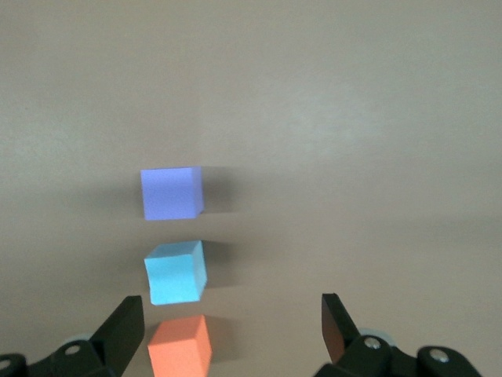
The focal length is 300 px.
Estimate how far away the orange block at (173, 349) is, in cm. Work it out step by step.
Physical span ~ 8.6 cm
Opposite edges: (149, 354), (211, 344)
Apparent span = sqrt((211 - 149)**2 + (354 - 344)**2) = 63 px
Distance from the camera = focal length * physical span / apparent span = 300 * 8.6 / 63 = 41.0 cm
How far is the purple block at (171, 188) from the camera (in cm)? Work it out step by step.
Physical span ~ 5.9 cm
Opposite edges: (171, 168), (173, 219)
Apparent span = sqrt((173 - 171)**2 + (219 - 168)**2) = 51 px
Distance from the camera = focal length * physical span / apparent span = 300 * 5.9 / 51 = 34.7 cm
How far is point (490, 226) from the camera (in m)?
0.413
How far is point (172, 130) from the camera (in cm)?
40.2
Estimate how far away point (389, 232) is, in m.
0.416
